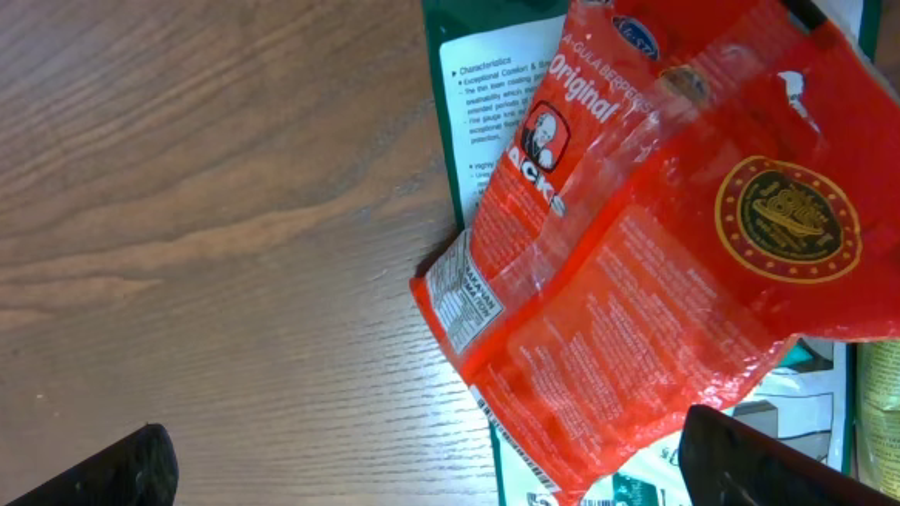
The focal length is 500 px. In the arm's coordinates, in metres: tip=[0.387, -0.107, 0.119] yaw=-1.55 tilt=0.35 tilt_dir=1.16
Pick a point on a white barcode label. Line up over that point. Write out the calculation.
White barcode label: pixel (466, 303)
Where the gripper would land: (485, 326)
Error right in the image ≈ -0.008 m
Error up in the image ≈ 0.005 m
Image right, in the arm's axes = (cos(yaw), sin(yaw)) = (cos(-1.55), sin(-1.55)) = (0.021, -1.000)
Image up, in the arm's axes = (-sin(yaw), cos(yaw)) = (1.000, 0.021)
Move = error right × image right + error up × image up = -0.008 × (0.021, -1.000) + 0.005 × (1.000, 0.021) = (0.005, 0.008) m
Target = tip + move = (0.387, -0.107) + (0.005, 0.008) = (0.392, -0.099) m
Distance to move = √(0.005² + 0.008²) = 0.009 m
Lined up before moving (within 0.02 m)? 0.009 < 0.02, so yes
